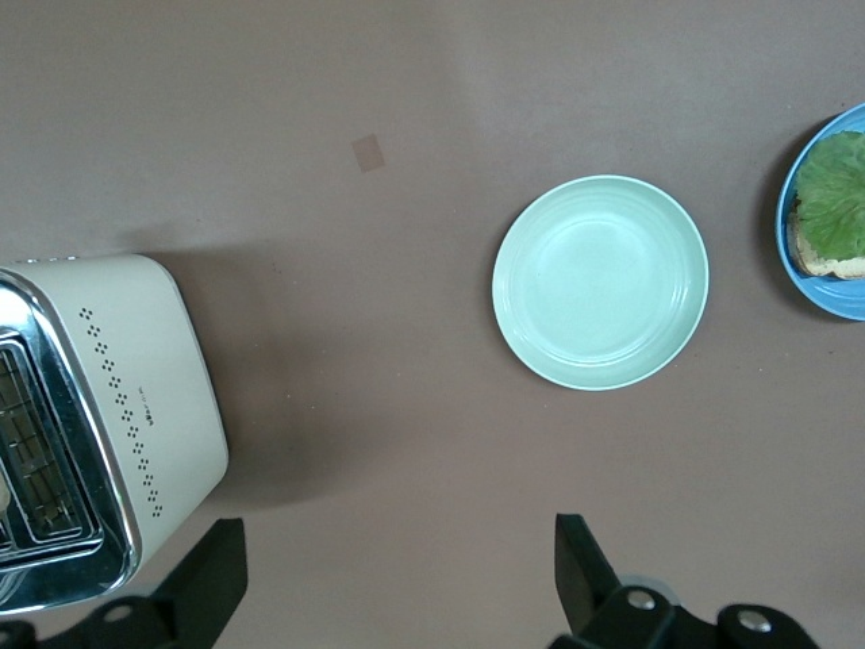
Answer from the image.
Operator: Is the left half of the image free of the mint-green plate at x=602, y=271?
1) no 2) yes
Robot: 2
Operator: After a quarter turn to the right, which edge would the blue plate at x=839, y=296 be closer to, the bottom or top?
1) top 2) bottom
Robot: 2
